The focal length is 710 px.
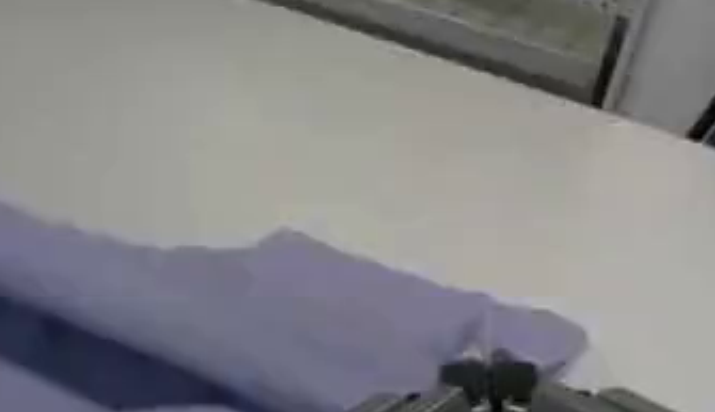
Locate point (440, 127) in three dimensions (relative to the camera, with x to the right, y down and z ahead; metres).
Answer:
(0.060, -0.056, 0.505)

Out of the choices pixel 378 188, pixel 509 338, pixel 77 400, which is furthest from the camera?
pixel 378 188

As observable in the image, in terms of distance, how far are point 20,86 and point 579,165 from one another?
0.359m

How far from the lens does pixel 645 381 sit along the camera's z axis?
29.3 centimetres

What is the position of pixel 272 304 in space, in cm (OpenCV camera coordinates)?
(-3.5, 4.1, 30.5)

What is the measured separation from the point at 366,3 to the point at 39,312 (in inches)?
34.18

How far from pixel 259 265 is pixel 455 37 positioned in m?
0.772

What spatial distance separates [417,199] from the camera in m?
0.408

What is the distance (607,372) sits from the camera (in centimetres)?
29.6

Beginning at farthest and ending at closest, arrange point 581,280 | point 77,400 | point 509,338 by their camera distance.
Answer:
point 581,280 → point 509,338 → point 77,400

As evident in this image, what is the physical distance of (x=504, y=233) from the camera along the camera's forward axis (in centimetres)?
38.7

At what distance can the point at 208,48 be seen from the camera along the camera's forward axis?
57.1 centimetres

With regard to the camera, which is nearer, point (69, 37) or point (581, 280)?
point (581, 280)

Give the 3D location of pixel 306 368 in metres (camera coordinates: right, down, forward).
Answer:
(-0.019, 0.061, 0.273)

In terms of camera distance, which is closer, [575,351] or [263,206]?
[575,351]

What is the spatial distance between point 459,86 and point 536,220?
0.212 metres

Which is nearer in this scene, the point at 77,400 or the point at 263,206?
the point at 77,400

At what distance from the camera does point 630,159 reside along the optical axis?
506 mm

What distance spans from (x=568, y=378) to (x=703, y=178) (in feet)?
0.927

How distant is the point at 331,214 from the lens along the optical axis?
380 mm

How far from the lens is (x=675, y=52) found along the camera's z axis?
3.983ft

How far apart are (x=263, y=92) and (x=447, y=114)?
13.2cm

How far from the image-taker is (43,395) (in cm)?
26.2
